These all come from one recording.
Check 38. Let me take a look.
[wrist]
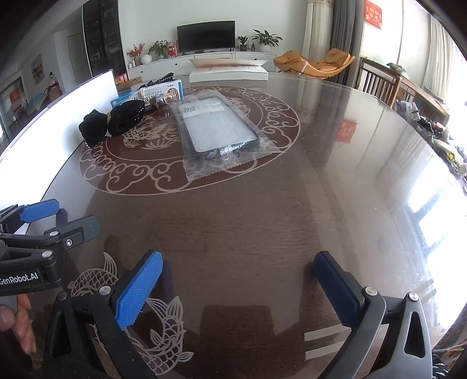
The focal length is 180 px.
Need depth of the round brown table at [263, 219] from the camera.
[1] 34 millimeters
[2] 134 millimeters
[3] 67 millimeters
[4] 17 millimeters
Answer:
2
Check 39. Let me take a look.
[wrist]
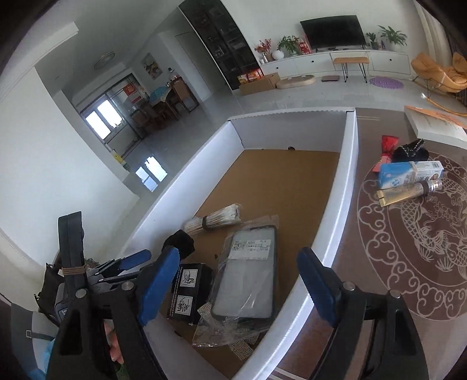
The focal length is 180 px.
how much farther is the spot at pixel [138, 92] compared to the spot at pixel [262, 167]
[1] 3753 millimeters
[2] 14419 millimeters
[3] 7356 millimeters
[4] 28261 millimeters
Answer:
1
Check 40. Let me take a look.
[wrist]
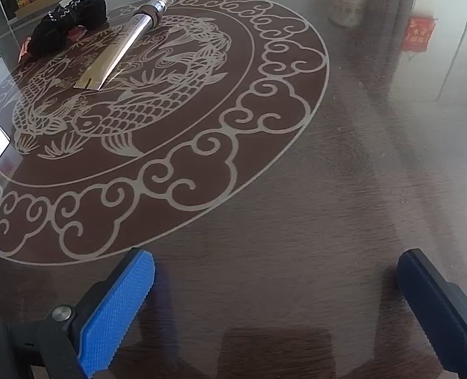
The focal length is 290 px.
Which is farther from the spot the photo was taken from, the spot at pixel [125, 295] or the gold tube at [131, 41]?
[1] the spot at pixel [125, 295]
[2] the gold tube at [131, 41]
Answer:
2
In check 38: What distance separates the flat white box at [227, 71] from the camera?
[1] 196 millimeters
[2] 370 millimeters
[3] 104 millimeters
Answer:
2
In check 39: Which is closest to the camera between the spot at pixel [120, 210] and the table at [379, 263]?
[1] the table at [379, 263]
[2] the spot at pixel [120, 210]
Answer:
1
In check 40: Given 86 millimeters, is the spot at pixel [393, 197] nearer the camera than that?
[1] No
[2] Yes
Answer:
1
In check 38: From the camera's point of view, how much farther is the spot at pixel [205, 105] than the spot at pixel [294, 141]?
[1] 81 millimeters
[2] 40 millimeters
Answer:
2
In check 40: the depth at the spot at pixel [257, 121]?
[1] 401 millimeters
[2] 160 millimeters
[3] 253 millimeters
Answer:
2
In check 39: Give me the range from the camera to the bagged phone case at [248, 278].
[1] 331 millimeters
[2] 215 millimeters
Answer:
2
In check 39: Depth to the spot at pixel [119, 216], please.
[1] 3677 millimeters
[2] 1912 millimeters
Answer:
2
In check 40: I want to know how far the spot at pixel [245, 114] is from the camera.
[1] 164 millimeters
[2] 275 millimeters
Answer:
1
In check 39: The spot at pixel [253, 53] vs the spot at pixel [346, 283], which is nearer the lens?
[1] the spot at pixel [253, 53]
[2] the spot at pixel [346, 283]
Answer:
2
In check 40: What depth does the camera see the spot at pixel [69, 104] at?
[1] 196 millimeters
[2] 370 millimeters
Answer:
1
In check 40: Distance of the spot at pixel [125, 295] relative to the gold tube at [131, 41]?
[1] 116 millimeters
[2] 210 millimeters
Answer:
2
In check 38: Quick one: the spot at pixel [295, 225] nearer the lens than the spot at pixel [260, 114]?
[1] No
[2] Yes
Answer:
2
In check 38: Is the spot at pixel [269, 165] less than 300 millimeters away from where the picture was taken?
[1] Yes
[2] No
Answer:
1
